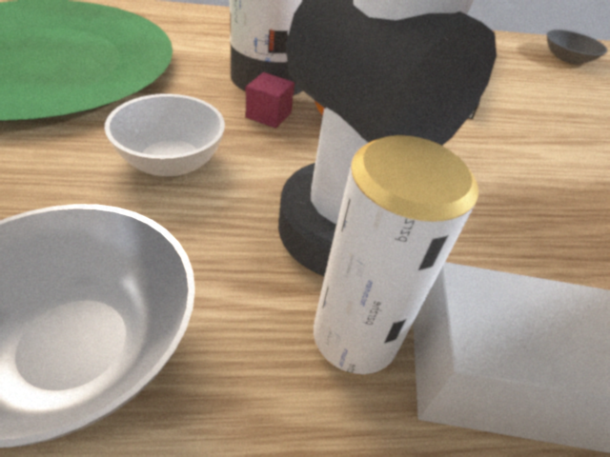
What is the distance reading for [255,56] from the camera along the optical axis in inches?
17.21

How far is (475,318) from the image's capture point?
0.739ft

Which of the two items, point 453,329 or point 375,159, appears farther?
point 453,329

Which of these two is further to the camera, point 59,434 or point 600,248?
point 600,248

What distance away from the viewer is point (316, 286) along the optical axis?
0.30 meters

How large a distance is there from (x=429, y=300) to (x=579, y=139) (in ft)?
1.13

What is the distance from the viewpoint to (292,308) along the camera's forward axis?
285 millimetres

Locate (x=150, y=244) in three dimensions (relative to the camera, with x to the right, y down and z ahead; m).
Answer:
(-0.093, 0.009, 0.266)

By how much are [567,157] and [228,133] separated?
342mm

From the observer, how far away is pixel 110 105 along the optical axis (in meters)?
0.42

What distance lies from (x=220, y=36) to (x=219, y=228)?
0.34 metres

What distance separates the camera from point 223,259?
30.8 centimetres

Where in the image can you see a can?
[389, 248]

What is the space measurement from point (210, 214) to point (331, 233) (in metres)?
0.10

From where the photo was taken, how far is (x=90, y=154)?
0.37m

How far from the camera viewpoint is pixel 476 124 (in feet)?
1.56

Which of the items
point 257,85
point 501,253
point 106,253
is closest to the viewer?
point 106,253

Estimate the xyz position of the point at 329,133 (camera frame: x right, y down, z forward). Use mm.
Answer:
(14, -56, 260)
